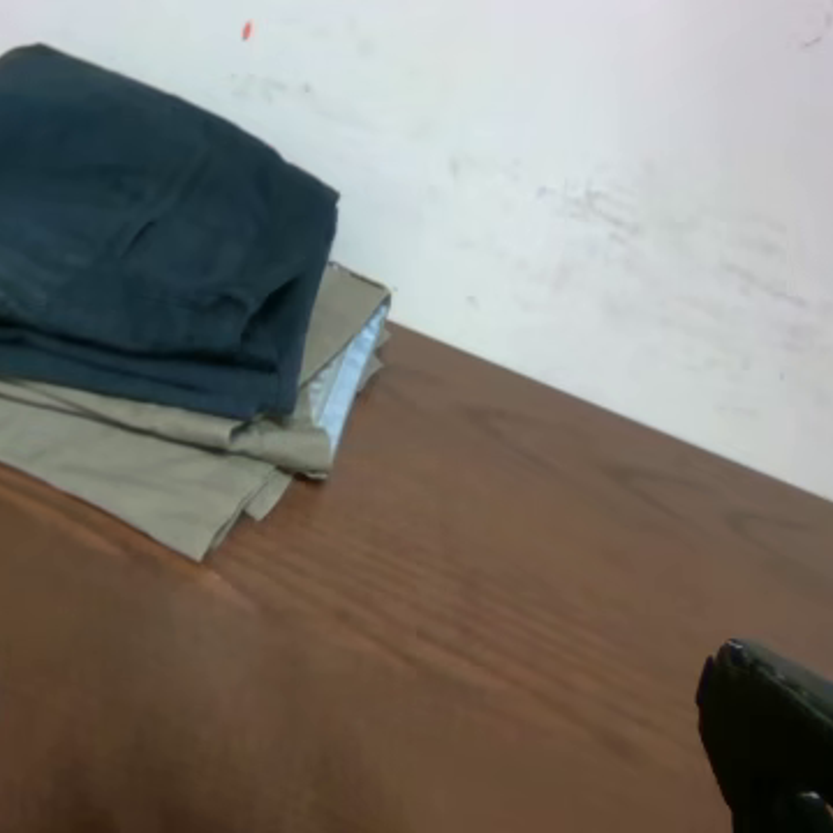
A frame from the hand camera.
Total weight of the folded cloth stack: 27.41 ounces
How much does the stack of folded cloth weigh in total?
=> 27.41 ounces
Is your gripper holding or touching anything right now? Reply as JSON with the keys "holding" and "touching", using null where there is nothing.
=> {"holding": null, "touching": null}
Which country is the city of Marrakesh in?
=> Marrakesh is in Morocco.
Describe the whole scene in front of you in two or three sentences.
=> A brown wood-grain surface runs up against a white wall marked with grey scuffs and a small red spot. On the left is a pile of folded fabric, with a dark navy piece on top of khaki ones and a bit of light blue showing at the side. A black part of the gripper is visible in the bottom right corner.
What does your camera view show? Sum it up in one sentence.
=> Folded dark navy and khaki clothing is stacked on a brown wooden surface beside a scuffed white wall, with part of a black gripper at the lower right.
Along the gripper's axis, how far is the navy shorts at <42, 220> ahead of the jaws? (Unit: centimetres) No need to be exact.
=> 34
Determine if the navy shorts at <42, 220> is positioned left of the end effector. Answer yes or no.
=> Yes
